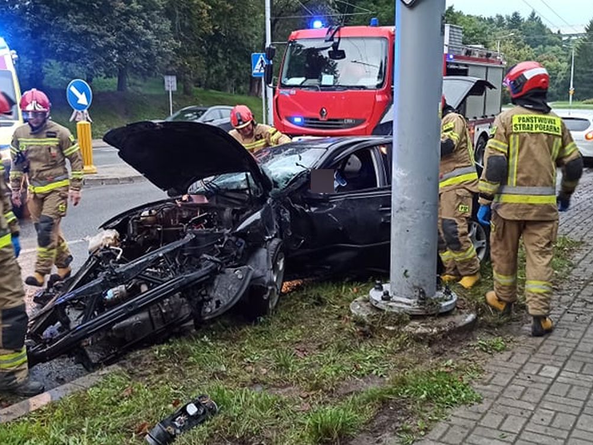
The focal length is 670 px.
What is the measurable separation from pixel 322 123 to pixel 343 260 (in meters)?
5.91

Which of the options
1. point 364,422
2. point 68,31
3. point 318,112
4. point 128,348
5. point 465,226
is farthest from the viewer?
point 68,31

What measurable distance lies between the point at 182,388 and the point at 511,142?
2.84 meters

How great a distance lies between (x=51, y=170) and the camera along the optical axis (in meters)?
6.74

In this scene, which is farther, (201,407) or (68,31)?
(68,31)

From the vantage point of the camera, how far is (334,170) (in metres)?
6.22

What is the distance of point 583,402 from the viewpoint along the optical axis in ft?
12.2

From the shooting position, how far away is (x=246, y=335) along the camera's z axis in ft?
16.3

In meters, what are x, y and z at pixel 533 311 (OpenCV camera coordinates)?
(1.68, 0.63, 4.76)

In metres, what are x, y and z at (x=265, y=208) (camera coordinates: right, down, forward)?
(-0.25, -0.12, 5.45)

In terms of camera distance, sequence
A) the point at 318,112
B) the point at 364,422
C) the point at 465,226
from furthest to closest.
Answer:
1. the point at 318,112
2. the point at 465,226
3. the point at 364,422

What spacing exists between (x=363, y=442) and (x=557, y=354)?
1803mm

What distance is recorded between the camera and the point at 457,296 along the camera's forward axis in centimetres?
521

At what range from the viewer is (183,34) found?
124ft

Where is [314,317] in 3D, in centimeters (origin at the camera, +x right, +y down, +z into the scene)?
(14, 76, 532)

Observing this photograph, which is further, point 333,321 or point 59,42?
point 59,42

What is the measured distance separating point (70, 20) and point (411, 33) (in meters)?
28.1

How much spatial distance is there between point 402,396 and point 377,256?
2592 mm

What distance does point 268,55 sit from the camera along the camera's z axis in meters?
12.1

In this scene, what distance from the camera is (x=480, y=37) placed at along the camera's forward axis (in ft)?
205

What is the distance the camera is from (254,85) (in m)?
49.5

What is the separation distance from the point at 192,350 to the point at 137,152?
1.96m
